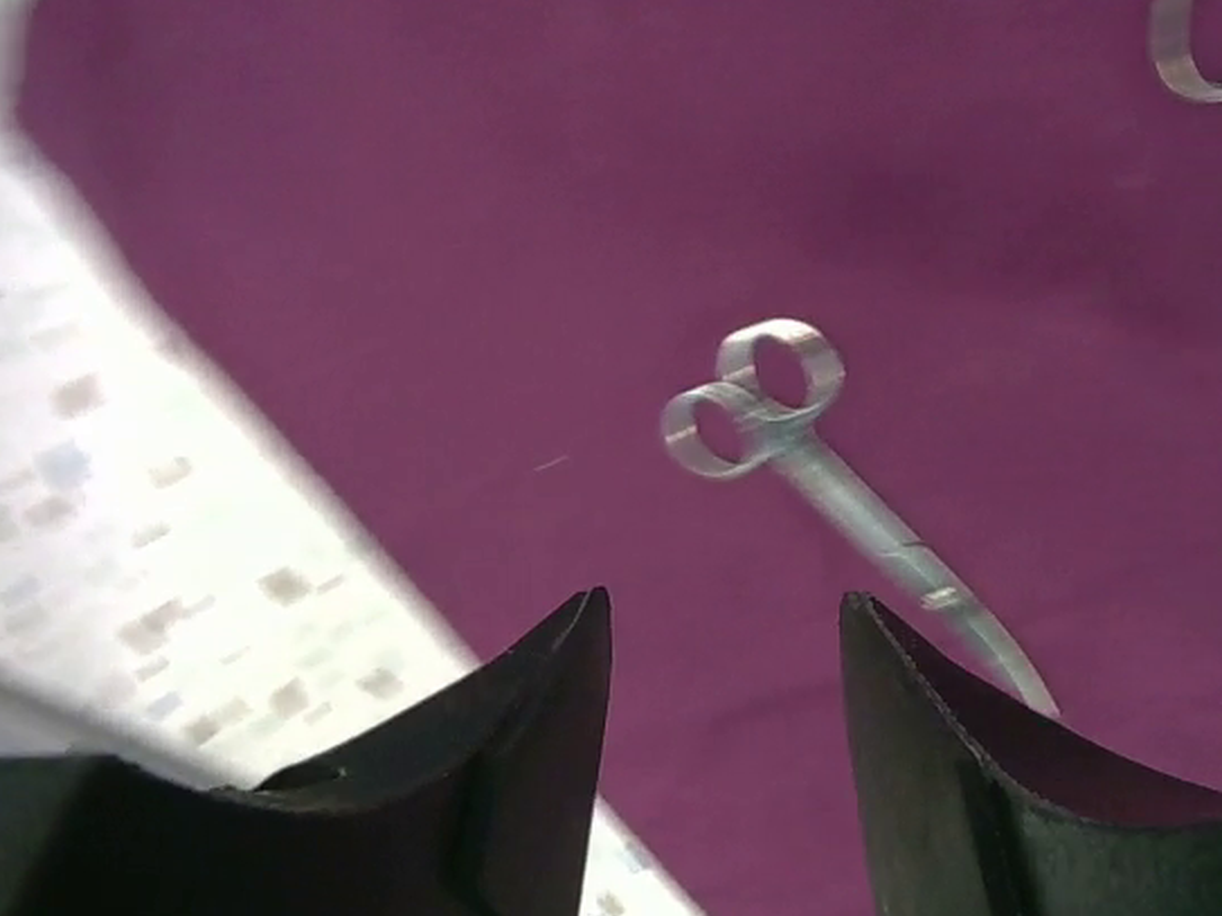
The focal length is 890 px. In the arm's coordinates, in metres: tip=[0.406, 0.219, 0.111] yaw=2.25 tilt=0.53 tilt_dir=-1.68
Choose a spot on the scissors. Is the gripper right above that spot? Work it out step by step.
Scissors: at (775, 430)
Going straight down, the gripper lands at: (868, 412)
Error right in the picture ≈ -0.025 m
Error up in the picture ≈ -0.010 m
Picture right, in the arm's axes = (cos(yaw), sin(yaw)) = (cos(2.25), sin(2.25)) = (-0.628, 0.778)
Picture up, in the arm's axes = (-sin(yaw), cos(yaw)) = (-0.778, -0.628)
Move = error right × picture right + error up × picture up = -0.025 × (-0.628, 0.778) + (-0.010) × (-0.778, -0.628) = (0.023, -0.013) m
Target = tip + move = (0.406, 0.219) + (0.023, -0.013) = (0.429, 0.206) m
Distance to move = √(0.023² + (-0.013)²) = 0.026 m
Lined up (within 0.02 m)? 0.026 ≥ 0.02, so no
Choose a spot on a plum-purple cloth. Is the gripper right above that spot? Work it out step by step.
Plum-purple cloth: at (466, 205)
Going straight down, the gripper lands at: (868, 412)
Error right in the picture ≈ -0.114 m
Error up in the picture ≈ 0.043 m
Picture right, in the arm's axes = (cos(yaw), sin(yaw)) = (cos(2.25), sin(2.25)) = (-0.628, 0.778)
Picture up, in the arm's axes = (-sin(yaw), cos(yaw)) = (-0.778, -0.628)
Move = error right × picture right + error up × picture up = -0.114 × (-0.628, 0.778) + 0.043 × (-0.778, -0.628) = (0.038, -0.116) m
Target = tip + move = (0.406, 0.219) + (0.038, -0.116) = (0.444, 0.103) m
Distance to move = √(0.038² + (-0.116)²) = 0.122 m
Lined up (within 0.02 m)? 0.122 ≥ 0.02, so no
